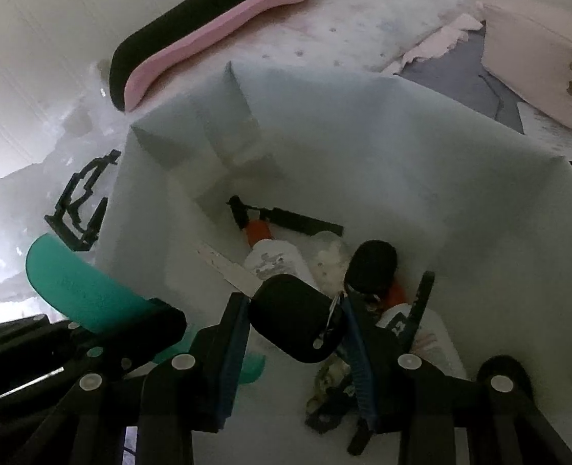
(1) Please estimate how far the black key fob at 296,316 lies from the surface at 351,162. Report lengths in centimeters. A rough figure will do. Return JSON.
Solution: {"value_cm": 16}
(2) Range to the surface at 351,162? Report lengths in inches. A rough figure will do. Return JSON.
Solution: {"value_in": 9}
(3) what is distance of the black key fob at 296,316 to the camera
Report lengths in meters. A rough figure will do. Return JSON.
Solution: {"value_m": 0.11}
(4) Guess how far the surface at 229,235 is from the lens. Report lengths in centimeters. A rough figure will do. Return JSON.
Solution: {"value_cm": 33}
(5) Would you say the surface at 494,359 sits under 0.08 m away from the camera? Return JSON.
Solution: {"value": false}
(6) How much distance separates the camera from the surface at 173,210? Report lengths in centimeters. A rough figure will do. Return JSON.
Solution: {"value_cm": 25}
